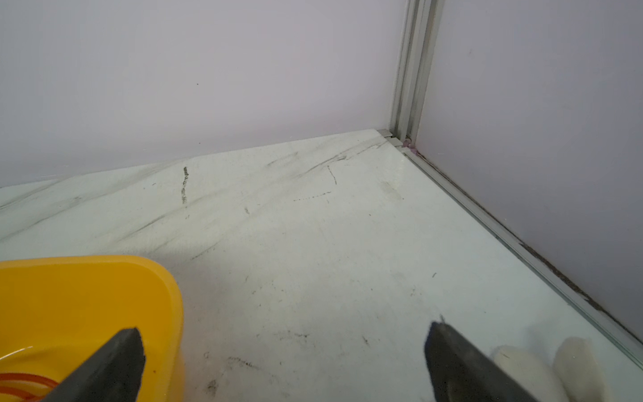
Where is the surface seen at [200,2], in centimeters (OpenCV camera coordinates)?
(-13.9, -21.2, 30.8)

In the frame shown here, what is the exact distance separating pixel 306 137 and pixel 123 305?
0.335m

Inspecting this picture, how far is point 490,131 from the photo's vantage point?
0.367 m

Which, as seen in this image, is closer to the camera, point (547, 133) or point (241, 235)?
point (241, 235)

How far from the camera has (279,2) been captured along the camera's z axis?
0.340 m

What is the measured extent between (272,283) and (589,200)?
0.915 feet

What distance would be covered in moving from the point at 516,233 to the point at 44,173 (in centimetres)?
57.8

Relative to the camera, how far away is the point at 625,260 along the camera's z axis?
28.3cm

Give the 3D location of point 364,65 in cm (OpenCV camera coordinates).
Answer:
(6.0, -18.3, 42.8)

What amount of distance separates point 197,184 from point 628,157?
383 mm

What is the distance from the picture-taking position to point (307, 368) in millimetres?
199

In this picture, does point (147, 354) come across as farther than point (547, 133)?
No

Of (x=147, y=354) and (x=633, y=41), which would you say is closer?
(x=147, y=354)

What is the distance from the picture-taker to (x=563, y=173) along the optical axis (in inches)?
12.10

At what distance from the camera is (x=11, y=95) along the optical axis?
28.8 cm

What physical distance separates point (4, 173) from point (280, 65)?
0.380 metres

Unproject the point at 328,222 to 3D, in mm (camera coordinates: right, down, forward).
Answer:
(4, 18, 300)

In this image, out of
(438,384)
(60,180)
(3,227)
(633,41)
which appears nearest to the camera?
(438,384)

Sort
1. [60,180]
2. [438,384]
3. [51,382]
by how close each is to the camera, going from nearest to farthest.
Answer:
[438,384] < [51,382] < [60,180]

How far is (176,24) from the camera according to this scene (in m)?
0.312

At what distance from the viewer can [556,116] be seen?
0.301 metres

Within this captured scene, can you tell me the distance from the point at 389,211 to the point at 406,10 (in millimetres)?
268

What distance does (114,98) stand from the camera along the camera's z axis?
1.081ft
